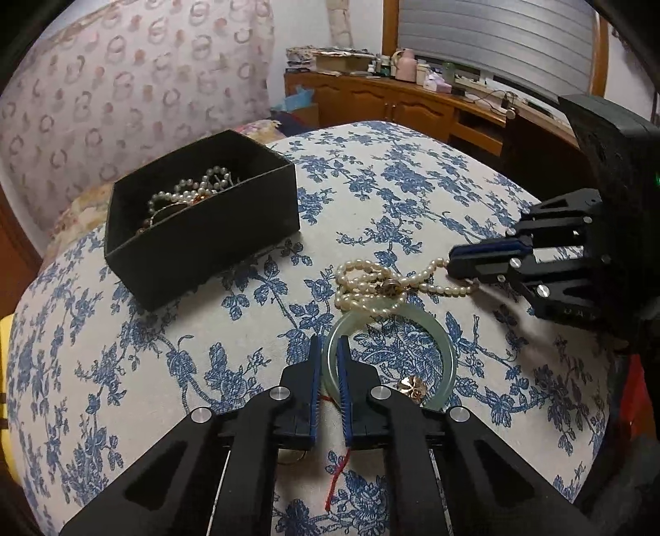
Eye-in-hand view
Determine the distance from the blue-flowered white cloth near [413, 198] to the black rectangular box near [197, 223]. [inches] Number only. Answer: 7.2
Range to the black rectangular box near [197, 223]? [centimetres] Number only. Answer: 12.7
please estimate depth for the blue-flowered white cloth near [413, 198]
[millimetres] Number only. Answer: 220
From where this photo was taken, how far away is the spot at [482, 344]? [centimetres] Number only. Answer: 13.1
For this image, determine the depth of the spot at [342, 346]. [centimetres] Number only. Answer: 11.2
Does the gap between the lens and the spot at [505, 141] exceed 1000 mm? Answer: No
